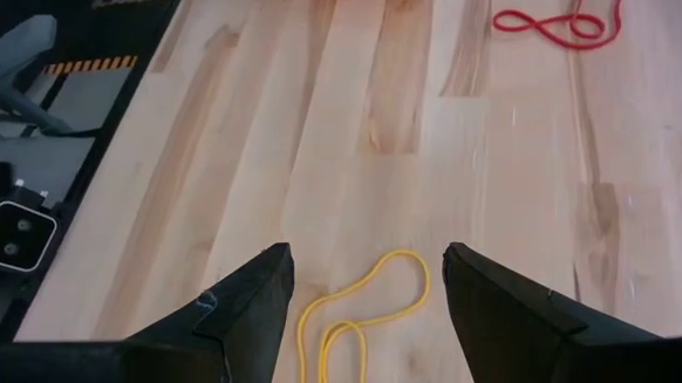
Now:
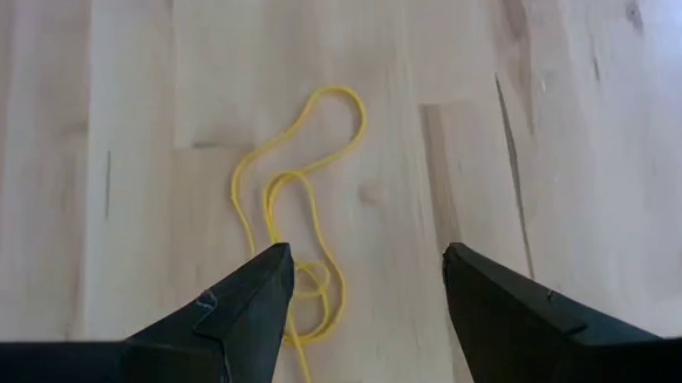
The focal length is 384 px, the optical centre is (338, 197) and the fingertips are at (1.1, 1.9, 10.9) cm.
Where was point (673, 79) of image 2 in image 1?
out of view
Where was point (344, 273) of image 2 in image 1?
out of view
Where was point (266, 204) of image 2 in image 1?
[323, 346]
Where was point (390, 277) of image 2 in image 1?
out of view
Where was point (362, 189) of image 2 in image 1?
[412, 355]
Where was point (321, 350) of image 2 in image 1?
out of view
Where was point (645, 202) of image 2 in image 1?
out of view
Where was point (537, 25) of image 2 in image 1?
[630, 219]
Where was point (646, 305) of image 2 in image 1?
out of view
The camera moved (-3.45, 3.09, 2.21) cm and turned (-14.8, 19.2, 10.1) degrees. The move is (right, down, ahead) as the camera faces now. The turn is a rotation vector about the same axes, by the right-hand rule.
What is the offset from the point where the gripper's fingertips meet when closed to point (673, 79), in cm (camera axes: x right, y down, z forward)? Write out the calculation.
Match in image 1: out of view, so can't triangulate
Depth by eye: about 20.5 cm
Right of the camera: about 18.2 cm
Down from the camera: about -6.4 cm
Offset = (right, down, depth) - fingertips = (18.2, -6.4, 20.5) - (1.1, 1.9, 10.9) = (17.1, -8.3, 9.6) cm
Between the fingers? no
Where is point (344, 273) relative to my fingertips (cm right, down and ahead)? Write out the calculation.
Match in image 1: out of view, so can't triangulate
Depth by eye: about 18.8 cm
Right of the camera = (x - centre x) * depth / focal length = (344 - 338) * 18.8 / 384 = 0.3 cm
Down from the camera = (y - centre y) * depth / focal length = (273 - 197) * 18.8 / 384 = 3.7 cm
Offset = (right, down, depth) - fingertips = (0.3, 3.7, 18.8) - (1.1, 1.9, 10.9) = (-0.8, 1.8, 7.9) cm
Between the fingers? no
